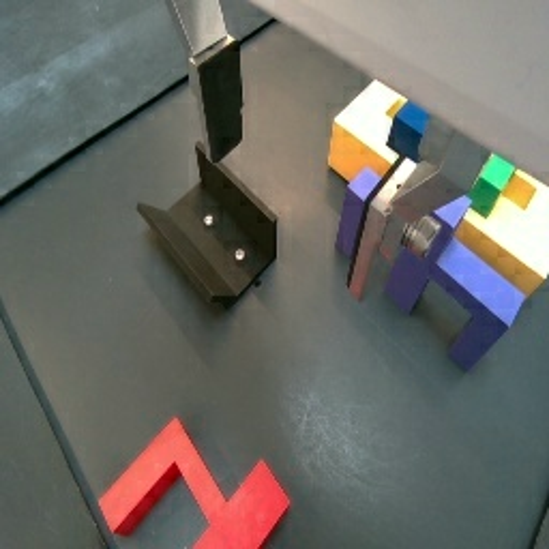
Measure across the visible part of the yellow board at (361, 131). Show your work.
Actual size ~ 6.0 cm
Edge pixels: (332, 127), (388, 135)
Apparent size = sqrt((388 - 332)**2 + (135 - 127)**2) = 57 px
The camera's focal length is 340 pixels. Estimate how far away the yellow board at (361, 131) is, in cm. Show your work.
Depth = focal length * actual size / apparent size = 340 * 6.0 / 57 = 35.8 cm
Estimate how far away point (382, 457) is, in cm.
27.4
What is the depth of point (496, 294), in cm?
26.2
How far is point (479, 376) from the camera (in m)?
0.30
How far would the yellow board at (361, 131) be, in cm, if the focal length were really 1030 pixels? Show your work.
Depth = focal length * actual size / apparent size = 1030 * 6.0 / 57 = 108.4 cm
